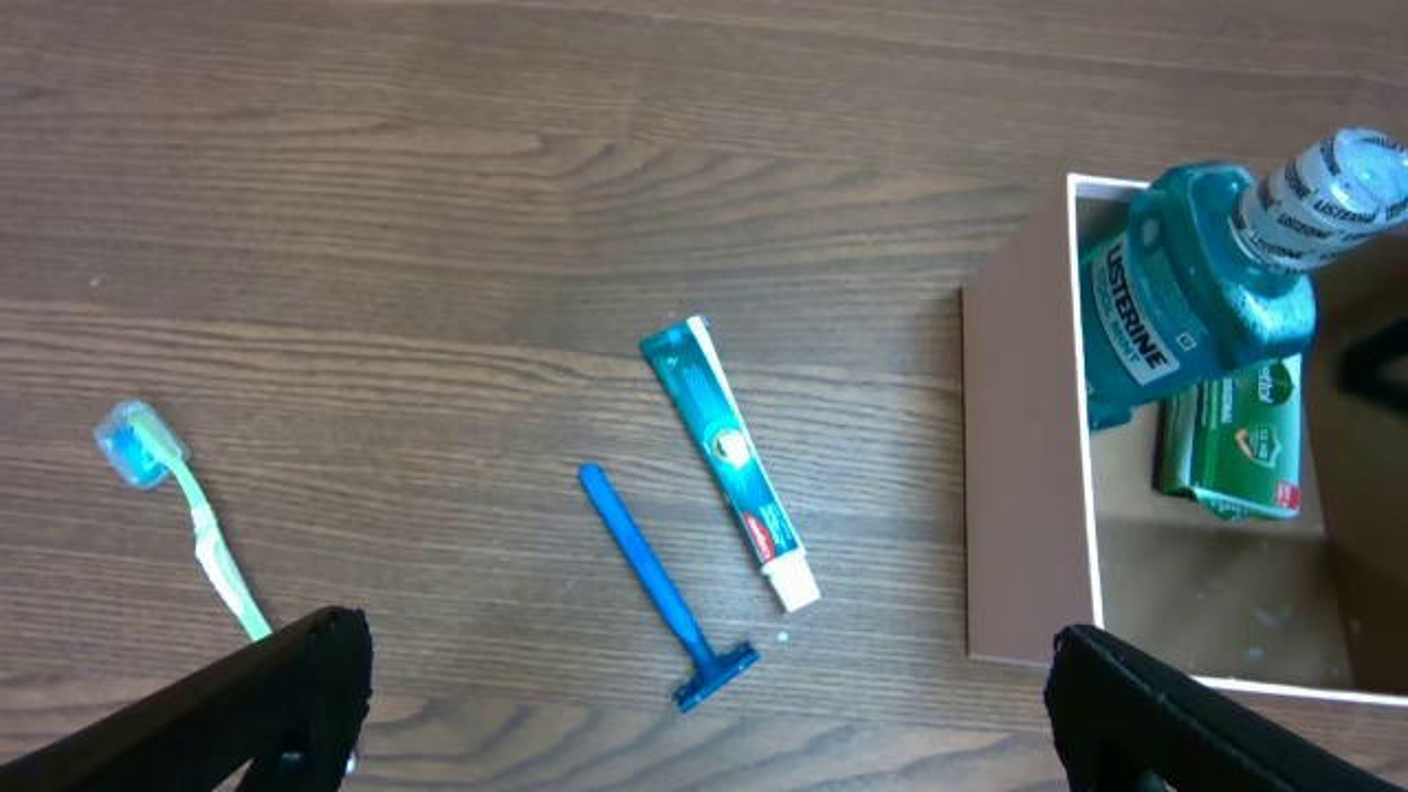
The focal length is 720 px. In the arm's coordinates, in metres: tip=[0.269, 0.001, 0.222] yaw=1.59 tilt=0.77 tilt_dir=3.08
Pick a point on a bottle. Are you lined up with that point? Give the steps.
Bottle: at (1195, 282)
Spot straight below the gripper: (662, 634)
Gap right in the image ≈ 0.171 m
Gap up in the image ≈ 0.114 m
Image right, in the arm's axes = (cos(yaw), sin(yaw)) = (cos(1.59), sin(1.59)) = (-0.019, 1.000)
Image up, in the arm's axes = (-sin(yaw), cos(yaw)) = (-1.000, -0.019)
Move = gap right * image right + gap up * image up = 0.171 * (-0.019, 1.000) + 0.114 * (-1.000, -0.019) = (-0.117, 0.169) m
Target = tip + move = (0.269, 0.001) + (-0.117, 0.169) = (0.152, 0.170) m
Length of the move = sqrt((-0.117)^2 + 0.169^2) = 0.206 m
Lined up (within 0.02 m)? 0.206 >= 0.02, so no
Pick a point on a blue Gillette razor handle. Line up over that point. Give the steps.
Blue Gillette razor handle: at (716, 667)
Spot straight below the gripper: (662, 634)
Gap right in the image ≈ 0.022 m
Gap up in the image ≈ -0.012 m
Image right, in the arm's axes = (cos(yaw), sin(yaw)) = (cos(1.59), sin(1.59)) = (-0.019, 1.000)
Image up, in the arm's axes = (-sin(yaw), cos(yaw)) = (-1.000, -0.019)
Move = gap right * image right + gap up * image up = 0.022 * (-0.019, 1.000) + (-0.012) * (-1.000, -0.019) = (0.012, 0.022) m
Target = tip + move = (0.269, 0.001) + (0.012, 0.022) = (0.281, 0.023) m
Length of the move = sqrt(0.012^2 + 0.022^2) = 0.025 m
Lined up already (within 0.02 m)? 0.025 >= 0.02, so no
